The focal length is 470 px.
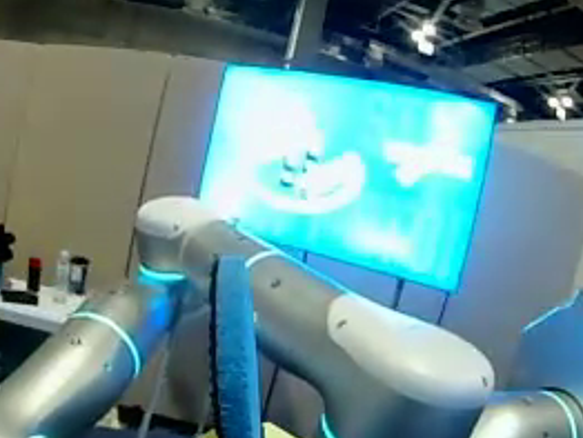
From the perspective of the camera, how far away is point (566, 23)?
5.19 m

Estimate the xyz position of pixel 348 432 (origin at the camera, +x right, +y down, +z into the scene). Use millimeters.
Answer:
(44, 155, 319)

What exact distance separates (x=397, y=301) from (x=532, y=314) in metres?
1.20

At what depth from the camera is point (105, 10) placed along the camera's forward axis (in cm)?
611.6

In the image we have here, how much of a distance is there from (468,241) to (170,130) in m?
1.39

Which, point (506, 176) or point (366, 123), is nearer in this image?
point (366, 123)

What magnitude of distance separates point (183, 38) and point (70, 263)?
5.35 meters

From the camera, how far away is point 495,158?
228.5cm

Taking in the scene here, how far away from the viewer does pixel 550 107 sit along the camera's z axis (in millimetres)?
6852

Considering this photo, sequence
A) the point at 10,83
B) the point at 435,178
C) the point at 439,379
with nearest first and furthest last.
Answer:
the point at 439,379 < the point at 435,178 < the point at 10,83

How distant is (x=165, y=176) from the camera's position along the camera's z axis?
2.11 metres

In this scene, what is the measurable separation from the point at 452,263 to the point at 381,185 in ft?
1.17

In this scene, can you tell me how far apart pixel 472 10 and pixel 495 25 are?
15.06 inches

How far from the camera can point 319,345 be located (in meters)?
0.35

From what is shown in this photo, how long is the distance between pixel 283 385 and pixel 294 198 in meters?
1.09

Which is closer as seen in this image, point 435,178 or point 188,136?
point 435,178

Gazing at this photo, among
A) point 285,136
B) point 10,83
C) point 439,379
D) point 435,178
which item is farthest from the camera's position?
point 10,83

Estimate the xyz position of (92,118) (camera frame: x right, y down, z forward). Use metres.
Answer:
(-0.953, -0.497, 2.100)

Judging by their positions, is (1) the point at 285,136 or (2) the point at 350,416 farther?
(1) the point at 285,136

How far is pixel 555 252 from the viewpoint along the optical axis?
7.597 ft

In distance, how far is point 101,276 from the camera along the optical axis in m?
2.12

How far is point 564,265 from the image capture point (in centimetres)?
232.1

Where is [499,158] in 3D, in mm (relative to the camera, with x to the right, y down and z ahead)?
(1092, -322, 2285)
